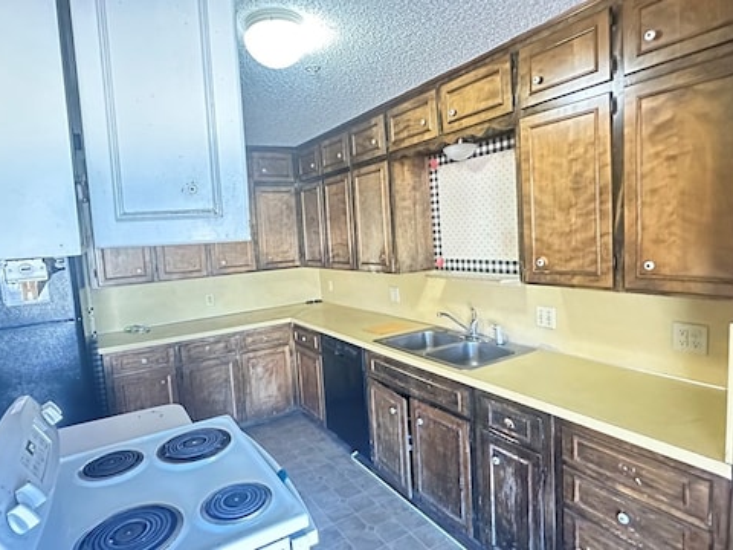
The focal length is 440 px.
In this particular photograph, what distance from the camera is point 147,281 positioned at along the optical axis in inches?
141

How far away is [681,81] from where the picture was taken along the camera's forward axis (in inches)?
57.2

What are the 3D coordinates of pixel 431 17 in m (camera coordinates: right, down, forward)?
(0.24, -0.97, 1.68)

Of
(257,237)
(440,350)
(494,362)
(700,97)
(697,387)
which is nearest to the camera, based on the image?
(700,97)

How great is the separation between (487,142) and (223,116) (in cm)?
200

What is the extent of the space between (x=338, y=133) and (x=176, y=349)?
6.76ft

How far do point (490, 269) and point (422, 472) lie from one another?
1235 mm

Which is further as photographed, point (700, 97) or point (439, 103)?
point (439, 103)

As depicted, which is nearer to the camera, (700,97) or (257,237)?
(700,97)

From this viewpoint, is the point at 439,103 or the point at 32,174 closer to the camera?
the point at 32,174

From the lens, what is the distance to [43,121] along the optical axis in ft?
2.25

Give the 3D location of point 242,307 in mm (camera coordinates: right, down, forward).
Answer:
(-1206, 318, 4233)

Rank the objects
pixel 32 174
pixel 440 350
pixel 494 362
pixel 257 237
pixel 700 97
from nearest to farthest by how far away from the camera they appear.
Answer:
pixel 32 174
pixel 700 97
pixel 494 362
pixel 440 350
pixel 257 237

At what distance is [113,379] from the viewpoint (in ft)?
10.2

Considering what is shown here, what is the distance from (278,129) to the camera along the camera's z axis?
10.6 feet

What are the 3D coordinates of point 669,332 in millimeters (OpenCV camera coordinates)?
(1252, 237, 1884)

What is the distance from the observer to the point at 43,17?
678 mm

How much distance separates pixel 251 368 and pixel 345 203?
162 cm

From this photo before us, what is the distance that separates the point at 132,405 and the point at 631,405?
3140mm

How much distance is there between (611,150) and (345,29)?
1.10 meters

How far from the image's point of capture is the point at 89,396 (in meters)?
2.12

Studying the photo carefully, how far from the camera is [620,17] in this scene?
1.59 m

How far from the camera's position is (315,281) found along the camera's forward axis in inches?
181
